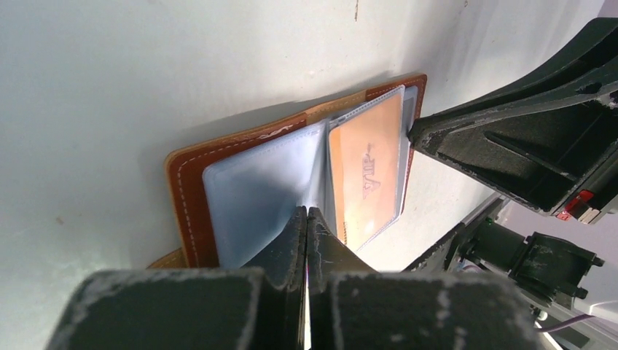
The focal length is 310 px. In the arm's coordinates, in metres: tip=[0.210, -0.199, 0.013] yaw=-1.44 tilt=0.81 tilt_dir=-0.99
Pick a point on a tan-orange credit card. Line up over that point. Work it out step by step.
Tan-orange credit card: pixel (366, 138)
Spot straight below the gripper: (295, 205)
Offset right in the picture: about 0.041 m
Offset up in the picture: about 0.026 m
Picture right, in the arm's axes = (cos(yaw), sin(yaw)) = (cos(-1.44), sin(-1.44)) = (0.130, -0.991)
Picture up, in the arm's axes = (-sin(yaw), cos(yaw)) = (0.991, 0.130)
Move = offset right * picture right + offset up * picture up = 0.041 * (0.130, -0.991) + 0.026 * (0.991, 0.130) = (0.031, -0.037) m
New position = tip + move = (0.210, -0.199) + (0.031, -0.037) = (0.241, -0.236) m
Distance to move = sqrt(0.031^2 + (-0.037)^2) = 0.048 m
Already lined up (within 0.02 m)? 0.048 >= 0.02, so no
